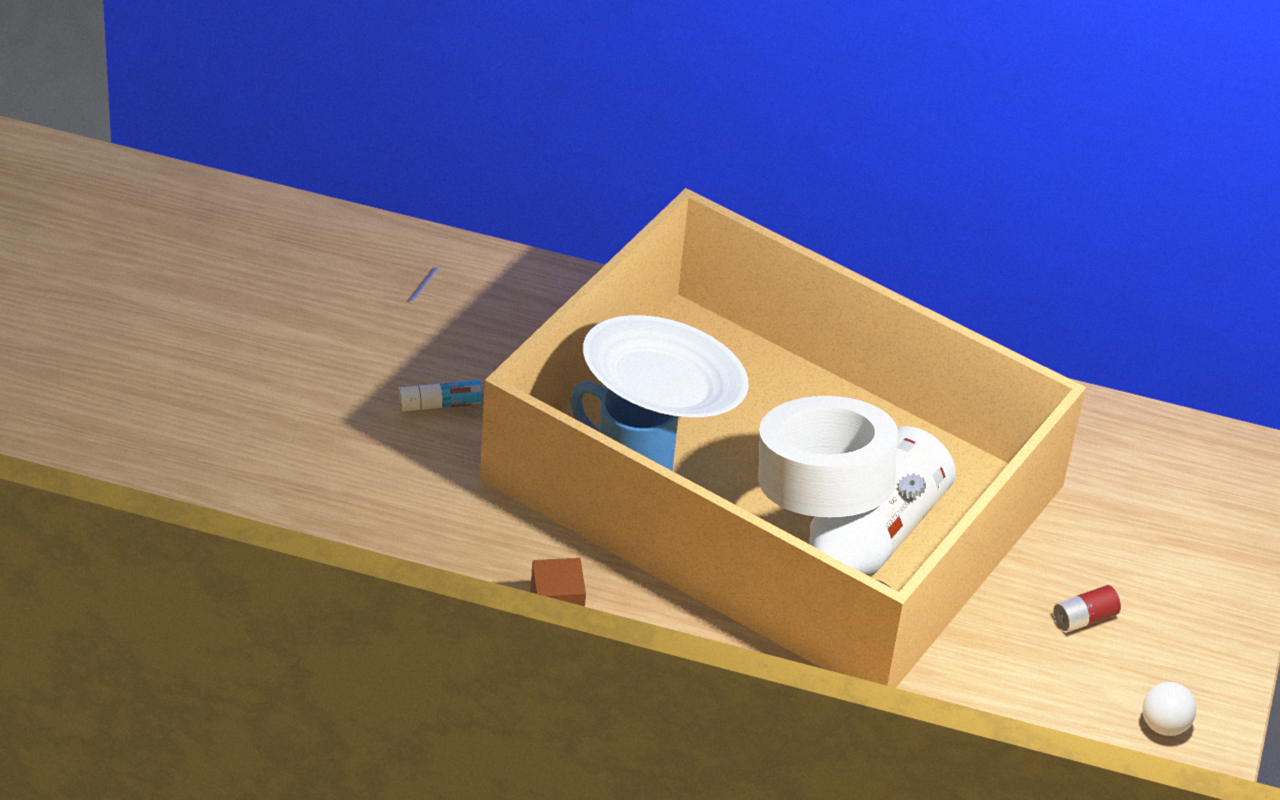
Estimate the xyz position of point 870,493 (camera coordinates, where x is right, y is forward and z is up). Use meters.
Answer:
(0.186, 2.702, -0.076)

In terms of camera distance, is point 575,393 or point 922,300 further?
point 922,300

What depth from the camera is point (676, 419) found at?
109.28 inches

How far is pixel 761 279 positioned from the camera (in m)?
2.923

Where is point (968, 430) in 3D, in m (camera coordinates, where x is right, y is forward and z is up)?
(0.283, 2.883, -0.026)

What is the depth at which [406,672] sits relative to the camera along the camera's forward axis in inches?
85.11

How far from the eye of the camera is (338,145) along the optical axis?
3.484 meters

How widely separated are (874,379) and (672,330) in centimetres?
19.7

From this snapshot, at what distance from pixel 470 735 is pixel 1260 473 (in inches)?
38.25

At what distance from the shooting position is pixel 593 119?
3362mm

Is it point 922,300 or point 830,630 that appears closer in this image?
point 830,630

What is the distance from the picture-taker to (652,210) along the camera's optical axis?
11.233ft

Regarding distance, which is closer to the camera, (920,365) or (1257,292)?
(920,365)

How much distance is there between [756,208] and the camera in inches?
133.18

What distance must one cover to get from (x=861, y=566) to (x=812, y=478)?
0.313ft

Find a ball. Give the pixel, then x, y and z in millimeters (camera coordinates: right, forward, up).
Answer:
[1169,708], at (420, 2651, -245)

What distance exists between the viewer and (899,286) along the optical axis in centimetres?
340.1

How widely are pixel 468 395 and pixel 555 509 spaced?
0.487 ft
